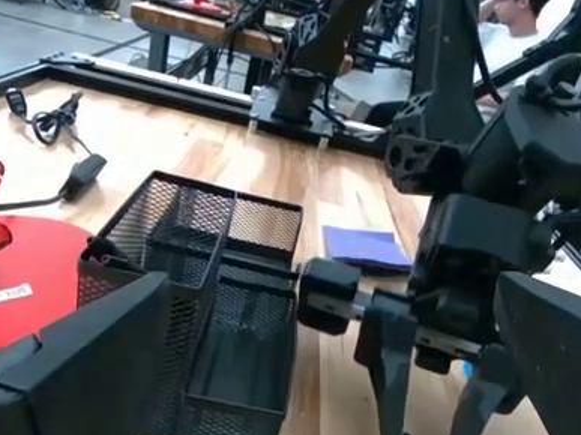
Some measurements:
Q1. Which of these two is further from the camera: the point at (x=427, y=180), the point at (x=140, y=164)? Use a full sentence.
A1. Checking the point at (x=427, y=180) against the point at (x=140, y=164), the farther from the camera turns out to be the point at (x=140, y=164).

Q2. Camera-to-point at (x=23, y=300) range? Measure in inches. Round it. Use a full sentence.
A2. Measured from the camera, the point at (x=23, y=300) is 11 in away.

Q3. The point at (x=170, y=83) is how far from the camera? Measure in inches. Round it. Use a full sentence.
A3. Seen from the camera, the point at (x=170, y=83) lies at a depth of 30 in.

